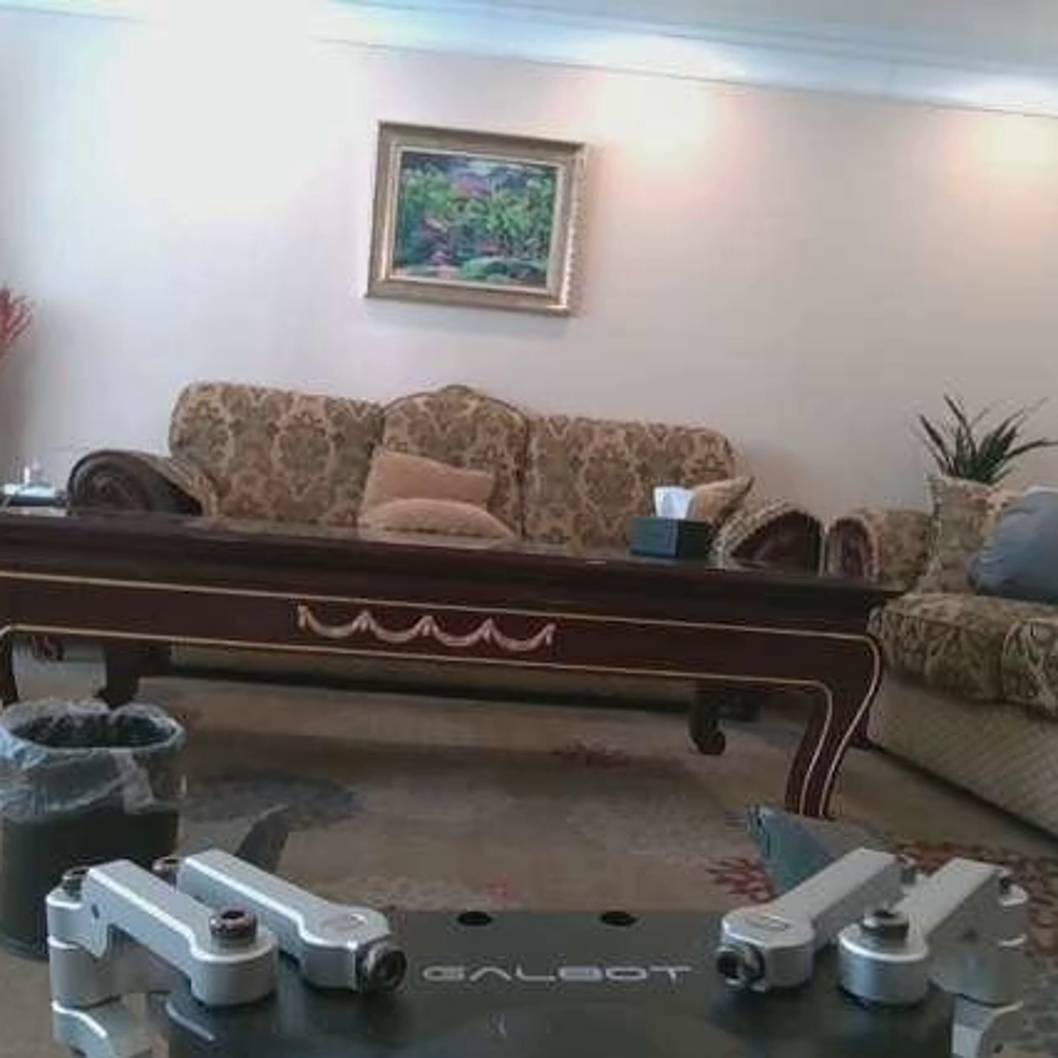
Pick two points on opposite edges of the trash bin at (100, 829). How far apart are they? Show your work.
Actual size ≈ 20.8 cm
Edge pixels: (1, 829), (177, 829)
Apparent size = 177 - 1 = 176 px
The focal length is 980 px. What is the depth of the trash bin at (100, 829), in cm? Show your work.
Distance from the camera = focal length * actual size / apparent size = 980 * 20.8 / 176 = 115.8 cm
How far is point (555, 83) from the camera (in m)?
3.749
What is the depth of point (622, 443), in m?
3.579
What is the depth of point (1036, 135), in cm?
387.0
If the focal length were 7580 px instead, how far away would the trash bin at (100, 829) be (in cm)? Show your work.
Distance from the camera = focal length * actual size / apparent size = 7580 * 20.8 / 176 = 895.8 cm
